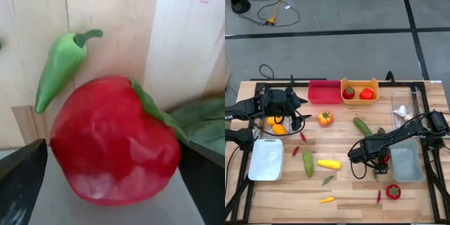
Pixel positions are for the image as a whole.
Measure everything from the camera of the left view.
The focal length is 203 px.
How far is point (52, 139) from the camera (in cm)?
10.1
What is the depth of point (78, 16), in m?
0.100
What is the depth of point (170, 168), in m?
0.088
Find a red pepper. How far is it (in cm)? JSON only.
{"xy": [115, 139], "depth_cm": 8.3}
